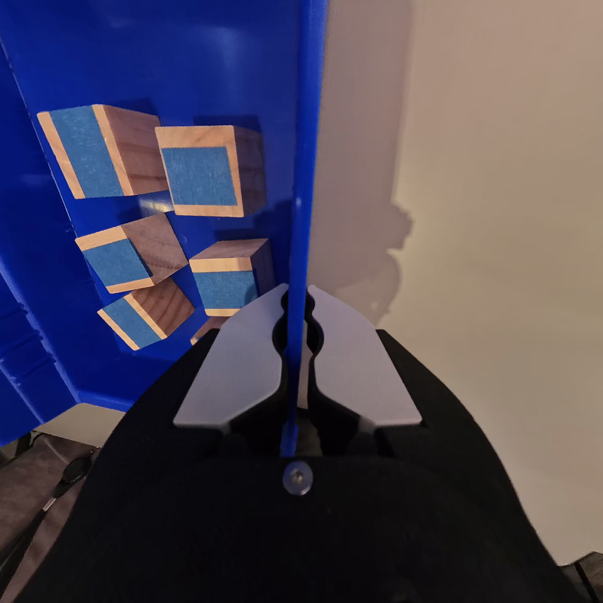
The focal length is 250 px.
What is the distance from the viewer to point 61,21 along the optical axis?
0.424 feet

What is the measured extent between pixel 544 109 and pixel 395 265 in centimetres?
9.5

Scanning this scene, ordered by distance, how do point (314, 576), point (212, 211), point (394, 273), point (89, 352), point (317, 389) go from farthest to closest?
point (89, 352) → point (394, 273) → point (212, 211) → point (317, 389) → point (314, 576)

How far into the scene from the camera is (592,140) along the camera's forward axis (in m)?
0.119

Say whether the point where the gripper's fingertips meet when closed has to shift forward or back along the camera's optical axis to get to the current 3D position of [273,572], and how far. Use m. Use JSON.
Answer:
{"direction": "back", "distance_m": 0.106}

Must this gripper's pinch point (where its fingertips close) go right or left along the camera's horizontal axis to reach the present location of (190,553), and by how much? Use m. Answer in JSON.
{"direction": "left", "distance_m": 0.017}

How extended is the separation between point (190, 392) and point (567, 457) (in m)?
0.318

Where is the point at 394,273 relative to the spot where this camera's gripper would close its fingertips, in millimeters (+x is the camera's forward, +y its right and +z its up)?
(21, 63, 13)

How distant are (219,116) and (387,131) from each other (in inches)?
3.55

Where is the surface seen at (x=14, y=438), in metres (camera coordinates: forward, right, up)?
(0.181, -0.205, -0.098)

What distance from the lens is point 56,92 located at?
0.146m

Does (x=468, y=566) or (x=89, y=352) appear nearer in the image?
(x=468, y=566)

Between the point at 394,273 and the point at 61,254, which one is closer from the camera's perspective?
the point at 394,273

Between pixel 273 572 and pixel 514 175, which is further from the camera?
pixel 514 175

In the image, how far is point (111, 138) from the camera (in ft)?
0.381

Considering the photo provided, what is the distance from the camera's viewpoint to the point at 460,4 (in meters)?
0.106

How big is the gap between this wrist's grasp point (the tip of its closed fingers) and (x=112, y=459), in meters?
0.106

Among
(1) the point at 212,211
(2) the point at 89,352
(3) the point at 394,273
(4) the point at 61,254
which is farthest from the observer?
(2) the point at 89,352

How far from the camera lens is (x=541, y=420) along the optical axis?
0.667 feet

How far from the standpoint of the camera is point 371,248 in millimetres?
161

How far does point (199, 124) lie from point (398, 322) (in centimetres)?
17.6

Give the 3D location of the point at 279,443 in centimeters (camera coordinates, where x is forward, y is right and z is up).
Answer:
(13.7, -1.2, -7.7)

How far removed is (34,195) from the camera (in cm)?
16.7

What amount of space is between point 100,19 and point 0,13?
5.7 cm

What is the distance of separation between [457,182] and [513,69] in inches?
1.84

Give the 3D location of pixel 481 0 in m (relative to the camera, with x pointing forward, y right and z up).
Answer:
(0.104, 0.074, 0.124)

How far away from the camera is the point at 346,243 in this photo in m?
0.163
